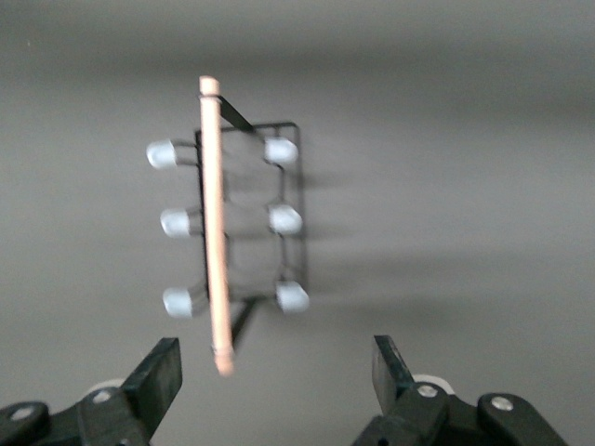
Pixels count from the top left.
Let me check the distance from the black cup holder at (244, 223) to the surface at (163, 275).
~131 mm.

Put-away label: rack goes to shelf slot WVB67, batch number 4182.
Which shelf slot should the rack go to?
WVB67

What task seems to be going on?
Possibly reaching for the wire rack

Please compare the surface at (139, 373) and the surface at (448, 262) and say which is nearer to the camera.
The surface at (139, 373).

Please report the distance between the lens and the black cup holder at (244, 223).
~476 mm.

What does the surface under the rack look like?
It is plain grey with soft, blurry shadows.

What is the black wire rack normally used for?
Probably holding cups or glasses

